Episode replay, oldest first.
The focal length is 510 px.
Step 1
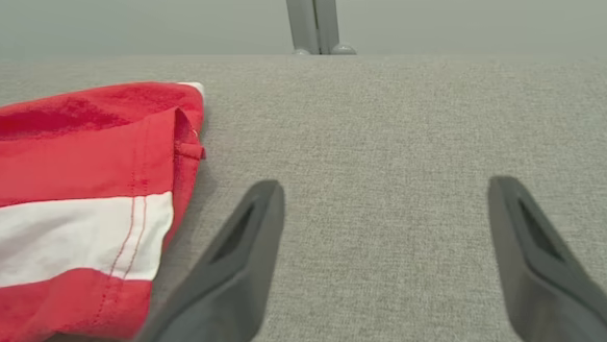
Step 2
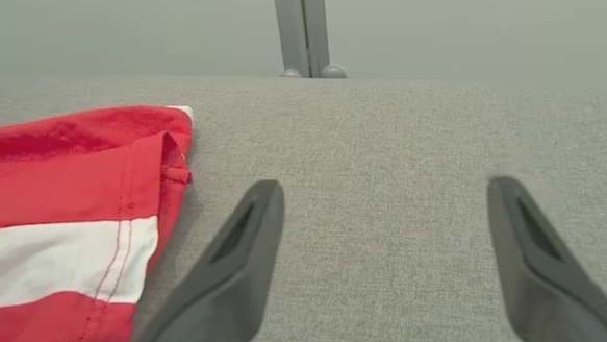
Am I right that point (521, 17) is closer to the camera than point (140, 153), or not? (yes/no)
No.
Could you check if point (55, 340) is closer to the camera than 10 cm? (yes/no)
No.
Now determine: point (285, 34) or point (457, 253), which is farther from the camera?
point (285, 34)
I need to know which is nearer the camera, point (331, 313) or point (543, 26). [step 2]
point (331, 313)
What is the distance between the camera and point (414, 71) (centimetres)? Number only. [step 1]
40.3
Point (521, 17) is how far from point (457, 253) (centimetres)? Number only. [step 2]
54.8
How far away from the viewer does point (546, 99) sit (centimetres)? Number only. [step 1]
33.5
